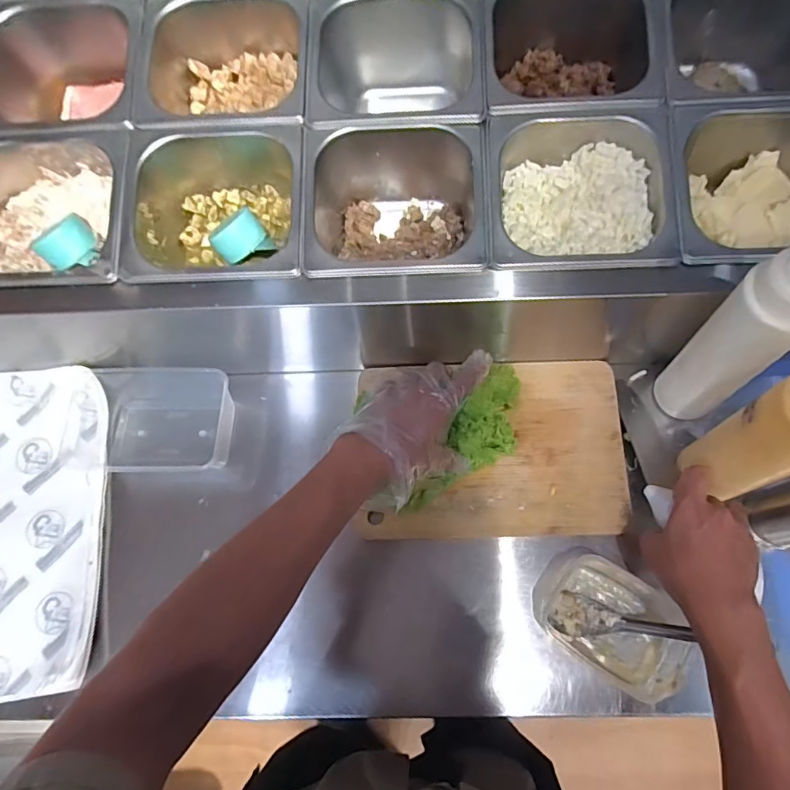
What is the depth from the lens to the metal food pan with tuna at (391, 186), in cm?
50.4
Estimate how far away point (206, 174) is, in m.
0.458
